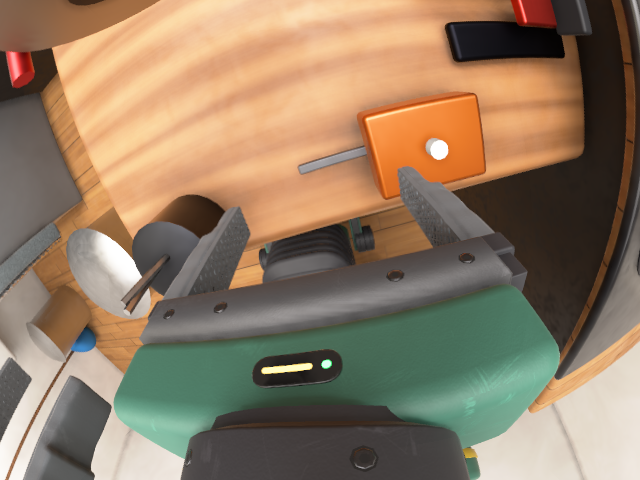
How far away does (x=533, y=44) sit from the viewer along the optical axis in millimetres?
173

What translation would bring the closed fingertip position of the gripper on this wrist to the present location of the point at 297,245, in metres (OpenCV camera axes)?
(-0.058, 0.040, 0.514)

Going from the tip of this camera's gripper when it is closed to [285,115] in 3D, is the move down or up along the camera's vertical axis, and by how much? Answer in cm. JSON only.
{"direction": "up", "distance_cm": 9.5}

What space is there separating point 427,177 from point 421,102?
0.067 meters

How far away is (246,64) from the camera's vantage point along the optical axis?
0.215 meters

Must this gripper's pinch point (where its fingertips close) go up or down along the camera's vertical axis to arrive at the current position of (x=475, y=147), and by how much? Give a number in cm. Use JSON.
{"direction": "up", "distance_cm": 5.8}

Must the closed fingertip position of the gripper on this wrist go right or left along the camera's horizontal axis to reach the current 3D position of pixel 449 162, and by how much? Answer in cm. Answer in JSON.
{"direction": "right", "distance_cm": 11.6}

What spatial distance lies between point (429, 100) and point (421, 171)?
63 mm

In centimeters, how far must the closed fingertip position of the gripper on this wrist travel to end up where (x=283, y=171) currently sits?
10.7

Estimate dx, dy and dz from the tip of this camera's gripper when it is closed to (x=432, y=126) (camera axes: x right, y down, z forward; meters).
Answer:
(0.095, -0.069, 0.017)

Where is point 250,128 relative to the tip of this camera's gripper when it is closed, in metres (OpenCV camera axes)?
(-0.070, -0.085, 0.065)

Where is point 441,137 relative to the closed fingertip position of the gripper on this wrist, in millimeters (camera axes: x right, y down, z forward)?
(104, -62, 22)

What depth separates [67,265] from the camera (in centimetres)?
132.3

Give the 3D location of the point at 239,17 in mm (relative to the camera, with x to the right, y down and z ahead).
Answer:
(-77, -212, 189)

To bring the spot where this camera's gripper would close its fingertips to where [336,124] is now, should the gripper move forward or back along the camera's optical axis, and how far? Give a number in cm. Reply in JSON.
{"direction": "forward", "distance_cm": 6.5}

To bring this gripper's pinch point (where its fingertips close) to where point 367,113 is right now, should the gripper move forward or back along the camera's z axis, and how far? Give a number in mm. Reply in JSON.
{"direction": "forward", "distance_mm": 21}

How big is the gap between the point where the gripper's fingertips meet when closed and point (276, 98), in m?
0.128

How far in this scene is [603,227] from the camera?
25.9 centimetres

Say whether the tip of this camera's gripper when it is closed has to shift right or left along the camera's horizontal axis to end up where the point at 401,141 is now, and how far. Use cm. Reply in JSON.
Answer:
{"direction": "right", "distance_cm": 6.8}

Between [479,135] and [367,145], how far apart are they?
4.14 inches
